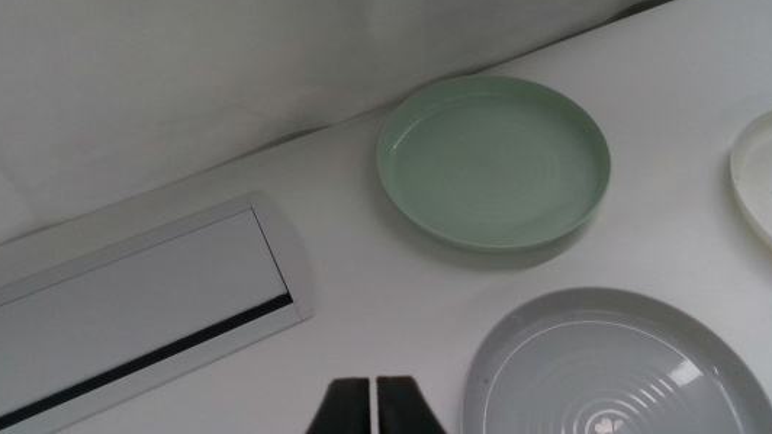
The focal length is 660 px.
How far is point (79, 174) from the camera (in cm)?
46.5
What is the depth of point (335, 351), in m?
0.457
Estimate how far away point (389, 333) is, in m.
0.463
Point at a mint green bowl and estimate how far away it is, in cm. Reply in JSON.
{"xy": [495, 157], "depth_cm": 55.0}
